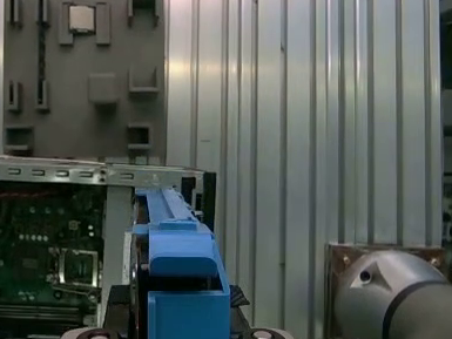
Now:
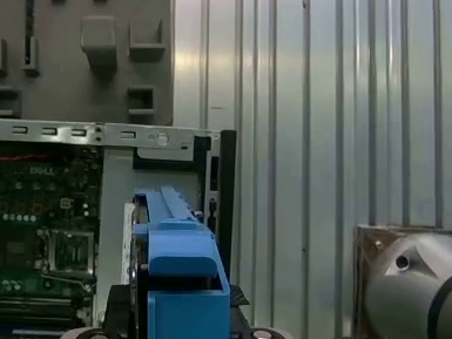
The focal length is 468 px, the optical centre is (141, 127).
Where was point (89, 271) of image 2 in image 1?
[94, 284]
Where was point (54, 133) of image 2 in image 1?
[66, 175]
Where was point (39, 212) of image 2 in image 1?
[50, 233]
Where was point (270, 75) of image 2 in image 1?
[252, 111]
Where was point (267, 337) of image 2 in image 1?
on the gripper
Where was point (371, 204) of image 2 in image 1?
[340, 224]
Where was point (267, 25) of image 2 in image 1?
[249, 67]
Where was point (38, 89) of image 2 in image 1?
[49, 124]
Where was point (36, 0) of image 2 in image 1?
[47, 47]
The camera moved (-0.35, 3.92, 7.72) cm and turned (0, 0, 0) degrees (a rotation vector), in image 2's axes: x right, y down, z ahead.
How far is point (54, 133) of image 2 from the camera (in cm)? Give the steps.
Same point in image 1: (66, 175)
Lens distortion: small
Without the rotation = (66, 175) rotated by (0, 0, 0) degrees = (66, 175)
Shift in y = 175 - 133 = 42 px
Pixels from centre = 175 - 127 = 48 px
Depth = (focal length * move down - pixels from centre * move ahead) / shift = (468 * 3.92 - 48 * 7.72) / 42 = (1834.56 - 370.56) / 42 = 1464 / 42 = 34.9 cm
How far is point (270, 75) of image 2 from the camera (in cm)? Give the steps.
Same point in image 1: (252, 111)
Lens distortion: small
Without the rotation = (252, 111) rotated by (0, 0, 0) degrees = (252, 111)
Shift in y = 111 - 75 = 36 px
Pixels from centre = 111 - 127 = -16 px
Depth = (focal length * move down - pixels from centre * move ahead) / shift = (468 * 3.92 - (-16) * 7.72) / 36 = (1834.56 - (-123.52)) / 36 = 1958.08 / 36 = 54.4 cm
